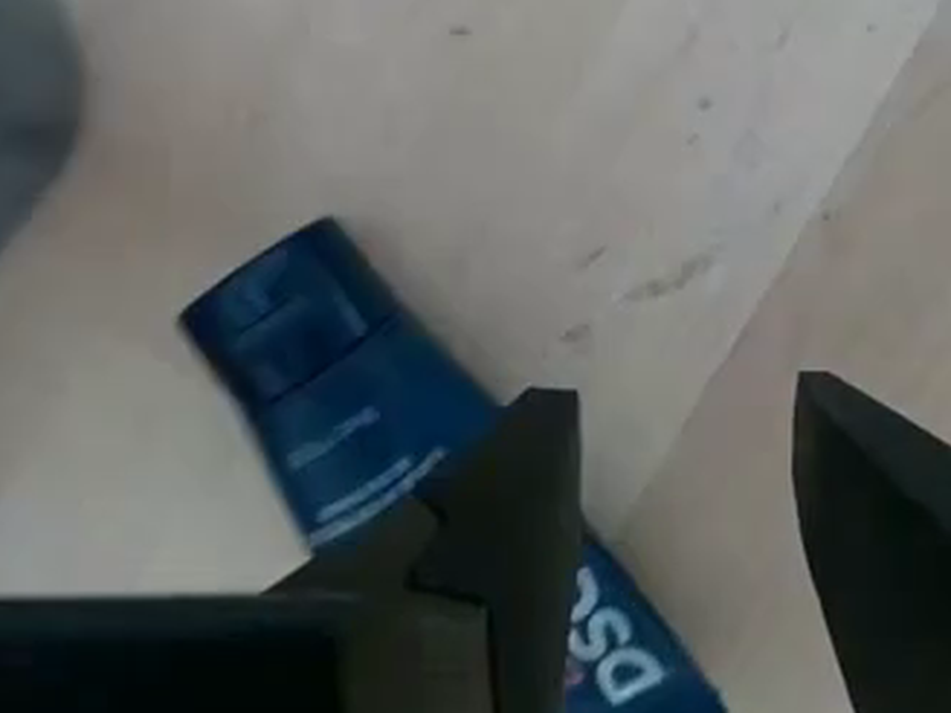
which direction should the robot hand go, and how much, to face the blue tube seen at (346, 407) straight on
Report lengths in inches.
left: 1.8, then down: 0.5
Does the TCP fall short of the blue tube seen at (346, 407) after 0.4 inches along its heading?
yep
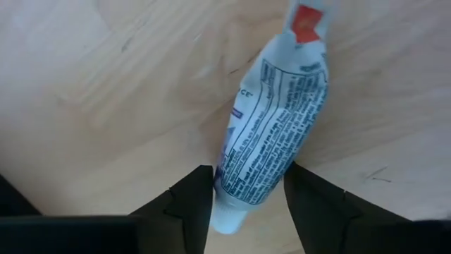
which direction should the robot hand go, and how much, to face the white travel size tube seen at (271, 120) straight on
Report lengths in inches.
right: 0.2, then up: 1.3
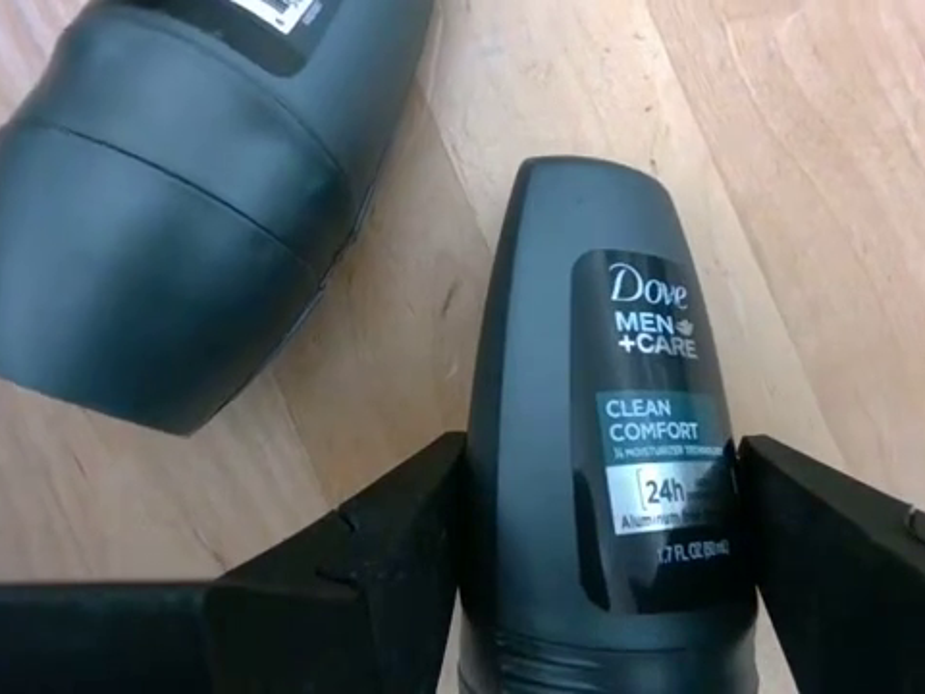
which direction should the robot hand go, and how much, to face the dark deodorant stick seen at (590, 425) straight on
Report lengths in inches.
left: 0.1, then up: 0.6
